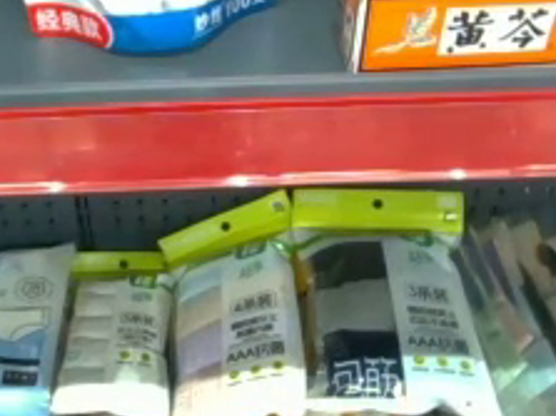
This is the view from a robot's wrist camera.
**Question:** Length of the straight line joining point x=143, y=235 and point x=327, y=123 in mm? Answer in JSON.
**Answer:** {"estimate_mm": 485}

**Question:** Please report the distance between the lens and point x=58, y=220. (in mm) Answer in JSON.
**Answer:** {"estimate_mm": 801}

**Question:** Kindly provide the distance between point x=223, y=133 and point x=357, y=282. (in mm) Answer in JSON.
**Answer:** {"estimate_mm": 393}

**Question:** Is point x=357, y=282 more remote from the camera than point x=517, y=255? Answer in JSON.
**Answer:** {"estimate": false}

